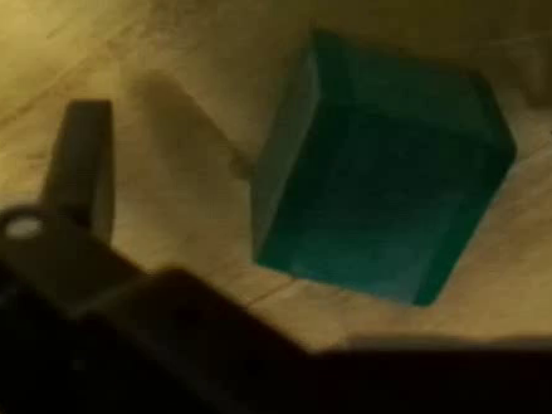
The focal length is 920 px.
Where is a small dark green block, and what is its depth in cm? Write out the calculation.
Pixel: (380, 190)
Opposite edges: (349, 290), (414, 57)
Size in the image = sqrt((414 - 349)^2 + (290 - 57)^2) = 242 px
Physical size: about 4.5 cm
Distance = focal length * physical size / size in the image = 920 * 4.5 / 242 = 17.1 cm
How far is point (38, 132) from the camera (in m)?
0.196
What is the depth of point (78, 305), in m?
0.097
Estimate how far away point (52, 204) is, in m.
0.121
